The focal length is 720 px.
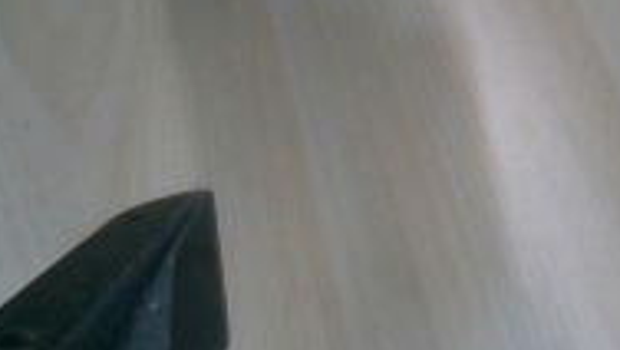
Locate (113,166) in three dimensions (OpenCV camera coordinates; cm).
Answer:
(-4.1, -0.2, 16.7)

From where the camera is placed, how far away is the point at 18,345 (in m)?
0.067

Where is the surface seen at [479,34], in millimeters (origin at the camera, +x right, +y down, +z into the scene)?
(44, -36, 180)

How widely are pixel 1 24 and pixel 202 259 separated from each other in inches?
4.68

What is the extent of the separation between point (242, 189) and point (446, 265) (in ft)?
0.155

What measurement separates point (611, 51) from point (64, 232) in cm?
13.6

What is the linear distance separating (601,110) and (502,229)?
4.3 centimetres

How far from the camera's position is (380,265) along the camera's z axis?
0.153 meters

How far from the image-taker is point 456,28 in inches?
7.13

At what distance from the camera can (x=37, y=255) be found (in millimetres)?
158

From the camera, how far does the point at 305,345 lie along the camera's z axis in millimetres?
147

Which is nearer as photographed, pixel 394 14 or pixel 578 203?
pixel 578 203

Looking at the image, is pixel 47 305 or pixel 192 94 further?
pixel 192 94

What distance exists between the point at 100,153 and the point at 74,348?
10.5 cm

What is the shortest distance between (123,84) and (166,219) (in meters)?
0.095

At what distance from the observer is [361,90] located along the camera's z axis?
0.569 feet

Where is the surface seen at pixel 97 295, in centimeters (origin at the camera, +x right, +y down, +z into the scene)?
(-1.9, 1.1, 7.3)

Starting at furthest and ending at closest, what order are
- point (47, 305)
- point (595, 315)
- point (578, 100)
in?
point (578, 100) → point (595, 315) → point (47, 305)

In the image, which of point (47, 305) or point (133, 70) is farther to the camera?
point (133, 70)

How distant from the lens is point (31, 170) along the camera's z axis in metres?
0.167

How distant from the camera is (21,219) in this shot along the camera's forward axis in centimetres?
16.1

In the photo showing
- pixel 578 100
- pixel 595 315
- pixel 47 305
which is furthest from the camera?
pixel 578 100

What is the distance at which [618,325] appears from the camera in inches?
5.67
